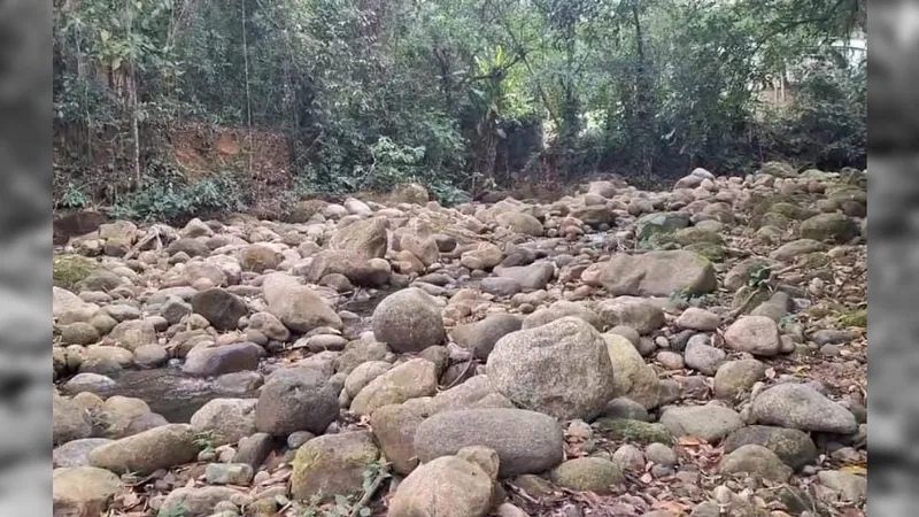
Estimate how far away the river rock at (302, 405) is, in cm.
193.0
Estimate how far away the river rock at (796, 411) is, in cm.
172.7
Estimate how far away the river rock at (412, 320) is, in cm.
269.3
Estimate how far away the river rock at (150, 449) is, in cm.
178.4
